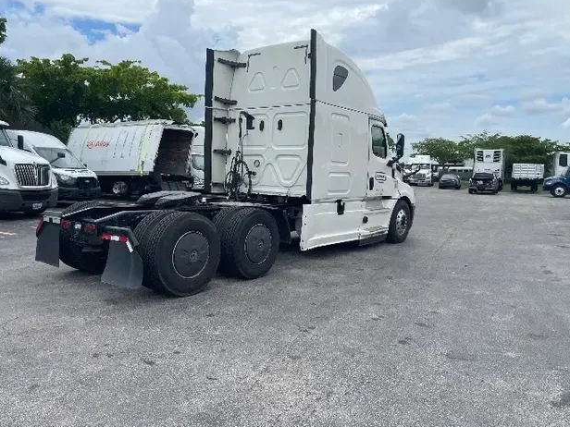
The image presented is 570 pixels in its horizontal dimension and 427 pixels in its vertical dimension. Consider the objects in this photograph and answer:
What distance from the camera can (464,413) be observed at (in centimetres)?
342

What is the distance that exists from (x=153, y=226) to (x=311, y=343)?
7.38 ft

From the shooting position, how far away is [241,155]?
8.63m

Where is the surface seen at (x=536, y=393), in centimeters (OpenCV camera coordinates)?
(181, 130, 377)

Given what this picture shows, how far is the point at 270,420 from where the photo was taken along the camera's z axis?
10.7ft

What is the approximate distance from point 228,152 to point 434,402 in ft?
20.0

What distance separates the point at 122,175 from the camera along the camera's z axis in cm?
1815

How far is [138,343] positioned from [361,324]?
7.03 ft

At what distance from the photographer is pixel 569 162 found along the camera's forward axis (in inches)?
1425

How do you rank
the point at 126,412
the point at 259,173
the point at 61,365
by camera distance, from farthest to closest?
1. the point at 259,173
2. the point at 61,365
3. the point at 126,412

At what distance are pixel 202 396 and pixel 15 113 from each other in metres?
20.7

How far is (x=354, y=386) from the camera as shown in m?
3.77

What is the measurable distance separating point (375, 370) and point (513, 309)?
2.65 m

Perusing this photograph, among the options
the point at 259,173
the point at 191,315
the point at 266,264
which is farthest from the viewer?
the point at 259,173

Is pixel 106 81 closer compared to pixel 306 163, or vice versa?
pixel 306 163

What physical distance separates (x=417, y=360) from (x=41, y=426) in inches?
110

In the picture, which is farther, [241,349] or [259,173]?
[259,173]

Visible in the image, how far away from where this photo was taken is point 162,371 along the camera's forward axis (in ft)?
12.9

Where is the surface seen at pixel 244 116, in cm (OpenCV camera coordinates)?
(-67, -160, 857)

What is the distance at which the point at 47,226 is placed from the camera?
650 cm

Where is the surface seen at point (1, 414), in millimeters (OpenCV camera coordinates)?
(-1746, 1238, 3196)

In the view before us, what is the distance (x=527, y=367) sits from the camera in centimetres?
423
